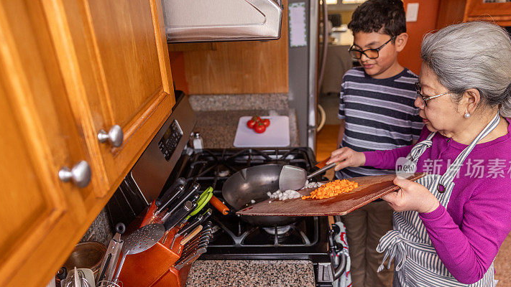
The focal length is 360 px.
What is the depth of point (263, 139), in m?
2.201
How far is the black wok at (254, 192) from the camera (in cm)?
148.9
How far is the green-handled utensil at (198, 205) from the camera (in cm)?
114.8
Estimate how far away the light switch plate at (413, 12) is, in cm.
320.5
